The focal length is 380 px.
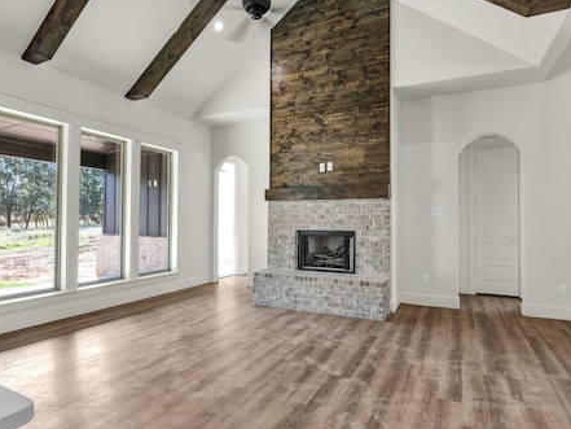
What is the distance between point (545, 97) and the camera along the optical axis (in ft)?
15.8

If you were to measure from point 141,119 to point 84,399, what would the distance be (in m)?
4.29

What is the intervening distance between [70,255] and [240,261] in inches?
150

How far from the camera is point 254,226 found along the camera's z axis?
6927mm

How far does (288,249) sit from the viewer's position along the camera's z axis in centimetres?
576

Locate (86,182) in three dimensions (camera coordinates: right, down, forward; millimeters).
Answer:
(-2716, -446, 5205)

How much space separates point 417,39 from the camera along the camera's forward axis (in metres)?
4.99

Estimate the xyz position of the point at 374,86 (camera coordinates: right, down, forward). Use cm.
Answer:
(121, -175, 516)

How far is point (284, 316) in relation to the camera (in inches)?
191

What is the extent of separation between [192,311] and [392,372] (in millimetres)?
2856

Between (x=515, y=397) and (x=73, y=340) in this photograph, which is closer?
(x=515, y=397)

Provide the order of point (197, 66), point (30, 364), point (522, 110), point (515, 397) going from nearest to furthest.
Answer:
point (515, 397) → point (30, 364) → point (522, 110) → point (197, 66)

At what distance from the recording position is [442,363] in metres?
3.36

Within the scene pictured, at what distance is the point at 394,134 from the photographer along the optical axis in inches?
210

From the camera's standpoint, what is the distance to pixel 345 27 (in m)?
5.38

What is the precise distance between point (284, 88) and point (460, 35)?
8.14 ft

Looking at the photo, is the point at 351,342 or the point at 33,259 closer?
the point at 351,342

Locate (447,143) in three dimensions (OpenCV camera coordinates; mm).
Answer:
(2292, -1014, 5393)

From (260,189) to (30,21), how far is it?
4020 mm

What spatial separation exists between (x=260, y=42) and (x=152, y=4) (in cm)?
200

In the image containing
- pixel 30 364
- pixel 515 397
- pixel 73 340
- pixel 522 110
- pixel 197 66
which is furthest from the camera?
pixel 197 66

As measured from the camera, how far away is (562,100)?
473cm

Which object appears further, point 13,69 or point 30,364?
point 13,69
